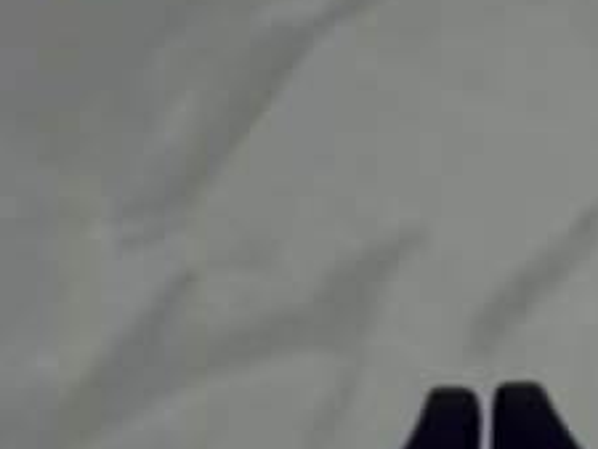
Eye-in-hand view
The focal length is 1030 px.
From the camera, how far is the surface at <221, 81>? approximately 46.1 cm
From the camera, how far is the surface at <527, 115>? approximately 49.4 cm
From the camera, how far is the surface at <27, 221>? approximately 37.9 cm
